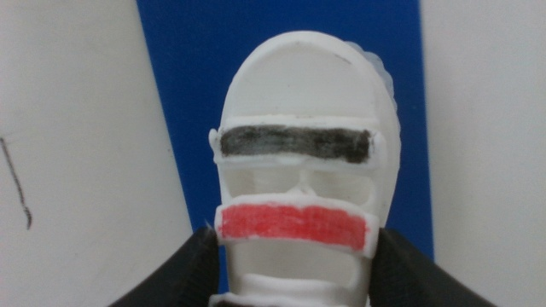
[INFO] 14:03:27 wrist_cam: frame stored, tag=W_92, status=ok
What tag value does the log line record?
W_92
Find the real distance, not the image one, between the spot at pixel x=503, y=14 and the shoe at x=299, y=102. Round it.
9 centimetres.
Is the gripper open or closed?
It is at least partly open, with its two fingertips apart.
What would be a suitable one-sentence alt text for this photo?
A white, sandal-like object with a black band and a red band lies over a dark blue surface, with dark gripper fingers at the bottom.
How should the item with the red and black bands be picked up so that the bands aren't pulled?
Gently, by its sides
